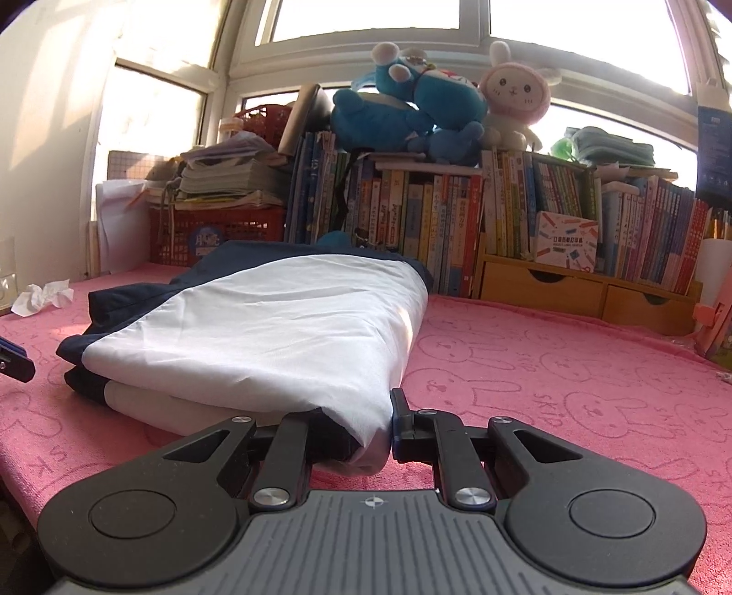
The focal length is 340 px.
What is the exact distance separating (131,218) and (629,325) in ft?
3.434

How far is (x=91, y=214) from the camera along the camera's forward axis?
19.88 inches

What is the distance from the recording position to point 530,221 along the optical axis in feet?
1.930

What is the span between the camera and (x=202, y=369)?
11.2 centimetres

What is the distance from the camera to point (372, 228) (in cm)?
62.4

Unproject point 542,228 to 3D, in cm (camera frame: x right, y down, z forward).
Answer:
(29.5, -15.3, 53.5)

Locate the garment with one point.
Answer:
[275,330]

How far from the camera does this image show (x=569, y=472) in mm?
61

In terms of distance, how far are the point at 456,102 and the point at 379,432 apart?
2.032 ft

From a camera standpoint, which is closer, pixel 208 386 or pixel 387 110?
pixel 208 386

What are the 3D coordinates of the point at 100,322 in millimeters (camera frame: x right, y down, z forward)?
(-190, 5, 183)

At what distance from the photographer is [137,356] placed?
11.9cm

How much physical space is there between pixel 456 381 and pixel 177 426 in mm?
220

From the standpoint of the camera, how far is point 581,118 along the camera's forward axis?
0.599 meters

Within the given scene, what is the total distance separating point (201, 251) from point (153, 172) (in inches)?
10.64

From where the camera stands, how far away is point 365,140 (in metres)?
0.583

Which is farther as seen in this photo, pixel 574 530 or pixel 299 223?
pixel 299 223

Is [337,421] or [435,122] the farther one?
[435,122]
